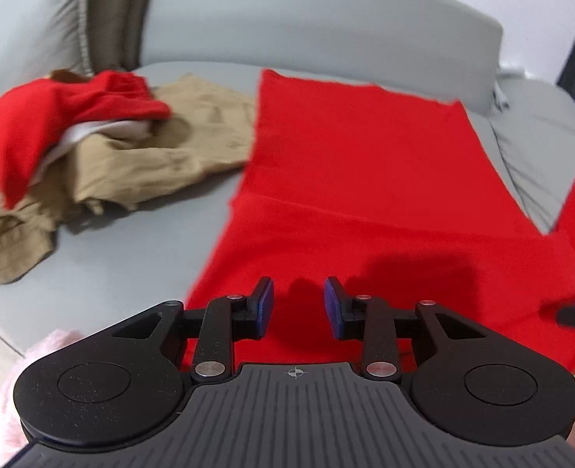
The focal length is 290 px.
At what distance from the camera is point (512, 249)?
251 mm

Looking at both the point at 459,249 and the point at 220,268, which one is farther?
the point at 459,249

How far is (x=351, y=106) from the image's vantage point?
43.5cm

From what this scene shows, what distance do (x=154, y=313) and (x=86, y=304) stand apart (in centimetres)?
15.5

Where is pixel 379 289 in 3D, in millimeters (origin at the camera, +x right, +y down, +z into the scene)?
(69, 43, 211)

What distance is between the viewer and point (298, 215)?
0.794ft

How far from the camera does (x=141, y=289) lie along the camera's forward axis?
0.665ft

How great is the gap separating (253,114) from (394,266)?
0.958ft

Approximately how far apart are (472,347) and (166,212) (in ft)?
0.84

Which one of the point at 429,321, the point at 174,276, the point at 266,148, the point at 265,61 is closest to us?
the point at 429,321

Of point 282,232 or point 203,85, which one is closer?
point 282,232

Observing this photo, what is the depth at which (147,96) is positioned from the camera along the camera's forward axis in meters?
0.38

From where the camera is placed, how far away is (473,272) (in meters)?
0.23

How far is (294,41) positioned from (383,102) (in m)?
0.25

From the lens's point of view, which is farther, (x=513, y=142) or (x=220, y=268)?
(x=513, y=142)

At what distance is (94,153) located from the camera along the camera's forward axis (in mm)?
199

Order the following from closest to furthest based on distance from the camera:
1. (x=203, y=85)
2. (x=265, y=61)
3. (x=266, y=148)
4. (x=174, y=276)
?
(x=174, y=276) → (x=266, y=148) → (x=203, y=85) → (x=265, y=61)

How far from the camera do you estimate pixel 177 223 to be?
0.25 metres

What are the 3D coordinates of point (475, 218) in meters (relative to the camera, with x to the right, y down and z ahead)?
(0.226, -0.015, 0.297)

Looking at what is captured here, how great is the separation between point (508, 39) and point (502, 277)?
0.76 metres

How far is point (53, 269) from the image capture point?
0.20m

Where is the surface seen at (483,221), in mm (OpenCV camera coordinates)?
(236, -12, 294)

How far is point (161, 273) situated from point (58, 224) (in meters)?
0.14
